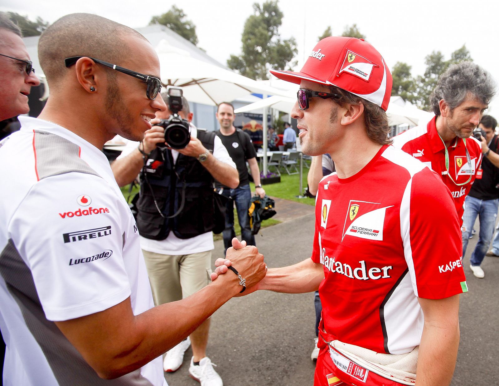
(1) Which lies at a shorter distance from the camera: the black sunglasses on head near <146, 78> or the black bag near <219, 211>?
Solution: the black sunglasses on head
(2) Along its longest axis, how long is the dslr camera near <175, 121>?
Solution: 7.9 in
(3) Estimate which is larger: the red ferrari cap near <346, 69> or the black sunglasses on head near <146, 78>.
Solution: the red ferrari cap
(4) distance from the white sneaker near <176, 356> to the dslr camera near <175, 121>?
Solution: 34.0 in
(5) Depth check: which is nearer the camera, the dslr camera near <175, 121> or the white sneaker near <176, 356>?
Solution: the dslr camera
